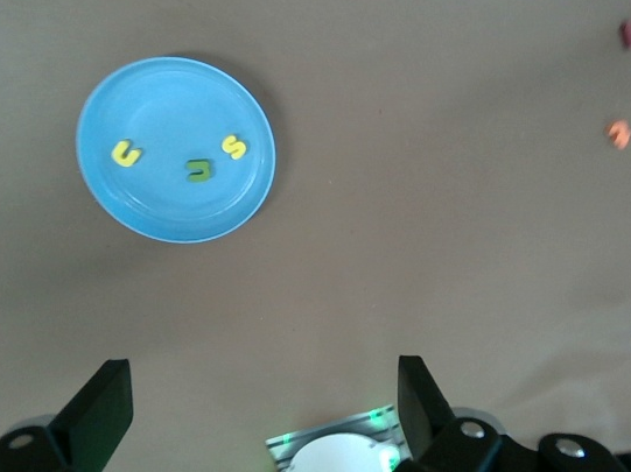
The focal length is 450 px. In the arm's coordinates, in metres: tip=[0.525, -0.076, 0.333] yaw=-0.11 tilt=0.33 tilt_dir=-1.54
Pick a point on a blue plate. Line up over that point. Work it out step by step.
Blue plate: at (176, 99)
Going straight down, the gripper lands at: (269, 131)
Offset right in the image ≈ -0.092 m
Offset up in the image ≈ 0.030 m
Image right, in the arm's axes = (cos(yaw), sin(yaw)) = (cos(-0.11), sin(-0.11)) = (0.994, -0.110)
Image up, in the arm's axes = (-sin(yaw), cos(yaw)) = (0.110, 0.994)
Move = offset right × image right + offset up × image up = -0.092 × (0.994, -0.110) + 0.030 × (0.110, 0.994) = (-0.088, 0.040) m
New position = tip + move = (0.525, -0.076) + (-0.088, 0.040) = (0.437, -0.036) m
Length of the move = √((-0.088)² + 0.040²) = 0.097 m
Lined up before the move (within 0.02 m)? 0.097 ≥ 0.02, so no
